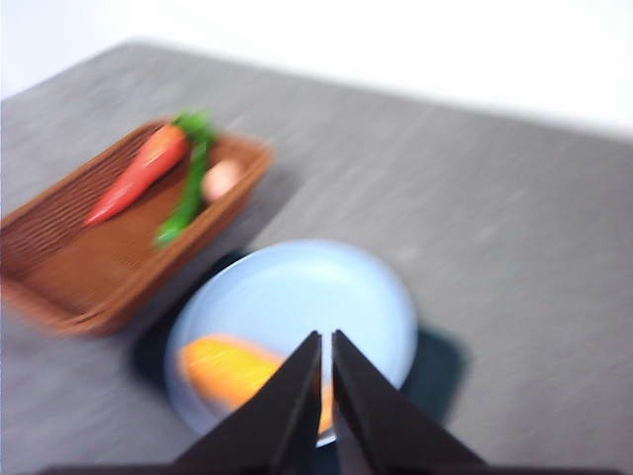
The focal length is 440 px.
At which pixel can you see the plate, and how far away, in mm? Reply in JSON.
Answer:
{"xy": [316, 287], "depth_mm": 443}

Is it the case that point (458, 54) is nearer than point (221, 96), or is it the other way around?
point (458, 54)

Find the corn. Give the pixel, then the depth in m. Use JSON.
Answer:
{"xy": [224, 369], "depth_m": 0.340}

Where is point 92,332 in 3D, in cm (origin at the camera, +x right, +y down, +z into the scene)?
(-18.9, 7.8, 36.5)

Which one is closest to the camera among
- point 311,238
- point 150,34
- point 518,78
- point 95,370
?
point 95,370

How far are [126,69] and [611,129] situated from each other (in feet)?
2.758

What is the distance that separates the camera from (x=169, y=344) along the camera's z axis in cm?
39.9

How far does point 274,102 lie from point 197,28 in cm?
27.4

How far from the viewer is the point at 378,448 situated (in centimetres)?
6.8

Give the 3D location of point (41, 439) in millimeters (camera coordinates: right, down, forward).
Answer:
(-220, 158, 346)

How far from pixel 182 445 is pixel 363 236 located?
27.7 cm

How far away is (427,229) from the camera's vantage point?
0.511 metres

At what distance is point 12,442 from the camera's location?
343 mm

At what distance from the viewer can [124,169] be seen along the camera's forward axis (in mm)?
540

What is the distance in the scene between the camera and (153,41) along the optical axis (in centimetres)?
95.9

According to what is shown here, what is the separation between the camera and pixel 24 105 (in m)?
0.781

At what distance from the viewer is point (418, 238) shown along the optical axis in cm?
49.9

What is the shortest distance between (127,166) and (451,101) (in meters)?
0.483

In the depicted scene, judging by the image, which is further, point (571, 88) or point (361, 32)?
point (361, 32)
